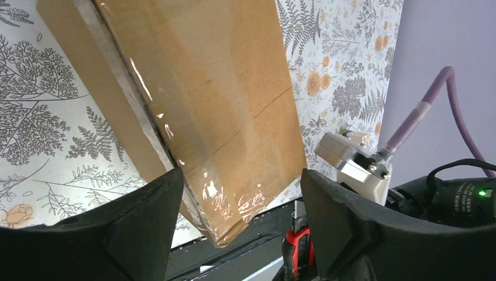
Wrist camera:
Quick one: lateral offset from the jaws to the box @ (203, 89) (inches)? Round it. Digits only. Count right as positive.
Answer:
-1
